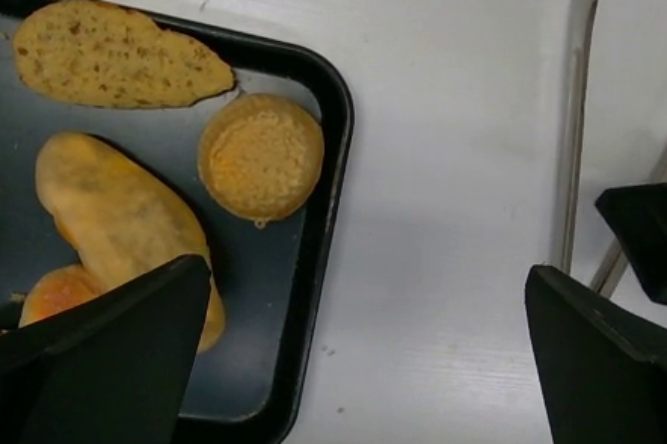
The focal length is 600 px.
[request] is the long roll at (116, 216) on the right or left of the robot hand in this shot?
[reply] left
[request] which way from the gripper is the flat slice in the image, left or right?
[reply] left
[request] Which side should the gripper move toward to increase its distance from the round roll at (261, 154)?
[reply] right
[request] The long roll at (116, 216) stays where it is. Does the flat slice need to move up or down in the image to get there?
[reply] down
